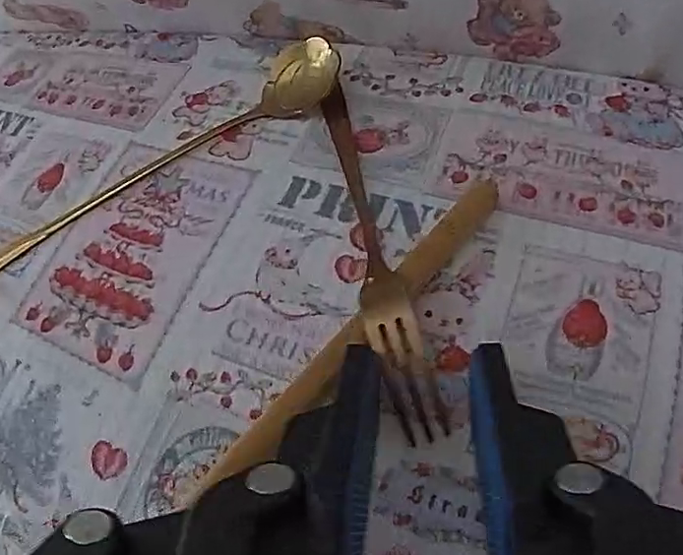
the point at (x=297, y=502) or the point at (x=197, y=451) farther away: point at (x=197, y=451)
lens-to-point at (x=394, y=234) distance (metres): 0.16
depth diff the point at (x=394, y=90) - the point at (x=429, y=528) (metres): 0.07
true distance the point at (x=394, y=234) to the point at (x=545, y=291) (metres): 0.04
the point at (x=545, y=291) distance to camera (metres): 0.14
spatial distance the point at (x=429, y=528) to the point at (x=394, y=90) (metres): 0.13
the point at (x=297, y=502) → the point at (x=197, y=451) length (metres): 0.06
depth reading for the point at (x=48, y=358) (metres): 0.16
